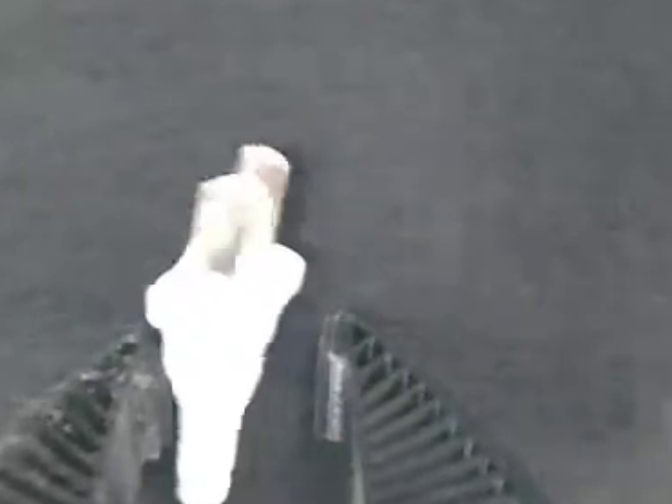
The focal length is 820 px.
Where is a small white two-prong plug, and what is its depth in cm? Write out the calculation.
Position in the image: (220, 296)
Endpoints: (145, 298), (270, 342)
Size in pixels = √((270 − 145)² + (342 − 298)²) = 133 px
Physical size ≈ 1.8 cm
Distance from the camera = focal length × physical size / size in pixels = 820 × 1.8 / 133 = 11.1 cm
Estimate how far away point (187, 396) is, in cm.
11.3
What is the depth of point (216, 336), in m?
0.110
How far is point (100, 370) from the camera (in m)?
0.111
